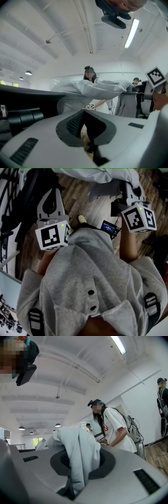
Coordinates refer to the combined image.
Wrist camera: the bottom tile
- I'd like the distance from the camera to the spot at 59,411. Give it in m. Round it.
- Close to 4.82 meters.
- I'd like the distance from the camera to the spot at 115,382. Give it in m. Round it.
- Close to 1.72 meters.
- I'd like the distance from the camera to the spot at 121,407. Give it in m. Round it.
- Close to 3.28 meters.
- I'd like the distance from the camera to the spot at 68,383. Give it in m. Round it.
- Close to 2.28 meters.
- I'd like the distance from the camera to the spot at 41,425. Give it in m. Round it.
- Close to 5.57 meters.
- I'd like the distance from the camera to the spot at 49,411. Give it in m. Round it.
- Close to 4.14 meters.
